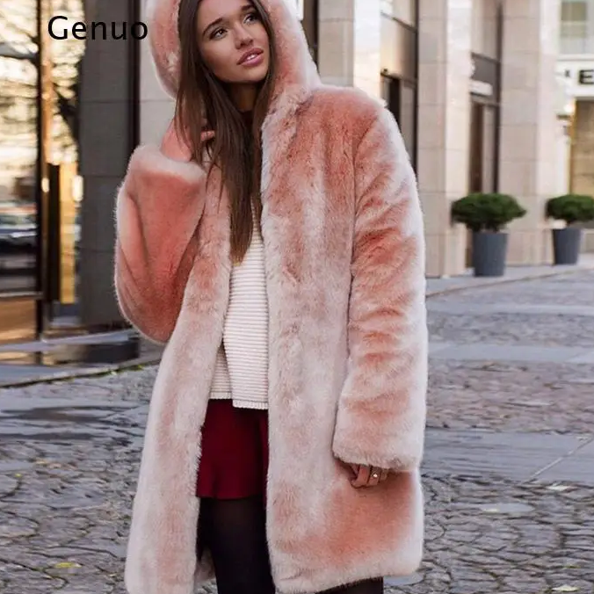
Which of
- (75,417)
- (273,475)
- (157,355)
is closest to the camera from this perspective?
(273,475)

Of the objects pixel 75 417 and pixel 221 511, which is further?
pixel 75 417

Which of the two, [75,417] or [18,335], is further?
[18,335]

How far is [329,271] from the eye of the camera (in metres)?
3.03

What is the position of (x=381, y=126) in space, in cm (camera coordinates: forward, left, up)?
(310, -17, 35)

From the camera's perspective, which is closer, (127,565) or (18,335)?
(127,565)

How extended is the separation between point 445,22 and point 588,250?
17434mm

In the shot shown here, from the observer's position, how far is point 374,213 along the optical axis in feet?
9.94

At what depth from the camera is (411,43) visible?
1006 inches

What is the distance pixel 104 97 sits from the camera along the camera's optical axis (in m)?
15.2

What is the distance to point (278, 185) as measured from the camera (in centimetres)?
308

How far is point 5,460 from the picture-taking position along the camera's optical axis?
296 inches

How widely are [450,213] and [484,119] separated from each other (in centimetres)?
523

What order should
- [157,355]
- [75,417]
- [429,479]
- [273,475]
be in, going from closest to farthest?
[273,475], [429,479], [75,417], [157,355]

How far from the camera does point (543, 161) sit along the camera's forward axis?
3149 centimetres

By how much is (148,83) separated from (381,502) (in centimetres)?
1288

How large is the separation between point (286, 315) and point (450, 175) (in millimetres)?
23248

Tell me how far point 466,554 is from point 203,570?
2.55 m

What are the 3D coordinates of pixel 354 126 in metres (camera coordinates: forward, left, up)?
(3.10, -0.12, 0.35)

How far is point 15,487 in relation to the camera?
6.85 meters

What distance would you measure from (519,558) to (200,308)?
280cm

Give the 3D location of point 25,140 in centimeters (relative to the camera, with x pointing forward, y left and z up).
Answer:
(1421, 254, 147)

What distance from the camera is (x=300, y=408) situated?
3.00 metres
